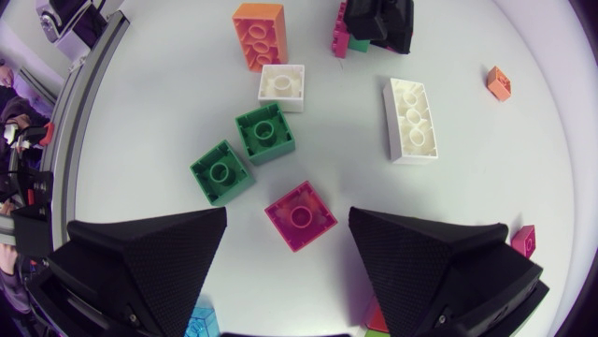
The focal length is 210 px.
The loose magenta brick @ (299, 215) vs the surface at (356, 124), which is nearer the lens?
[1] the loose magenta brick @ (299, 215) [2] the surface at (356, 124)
[1] the loose magenta brick @ (299, 215)
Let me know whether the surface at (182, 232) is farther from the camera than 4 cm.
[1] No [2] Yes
[2] Yes
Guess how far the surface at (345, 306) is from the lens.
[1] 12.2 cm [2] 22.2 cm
[1] 12.2 cm
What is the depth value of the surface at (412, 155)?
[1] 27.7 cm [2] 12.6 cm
[2] 12.6 cm
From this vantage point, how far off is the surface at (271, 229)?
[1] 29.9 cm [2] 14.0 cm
[2] 14.0 cm
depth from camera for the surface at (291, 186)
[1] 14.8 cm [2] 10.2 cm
[1] 14.8 cm
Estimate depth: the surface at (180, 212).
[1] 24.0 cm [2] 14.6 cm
[2] 14.6 cm
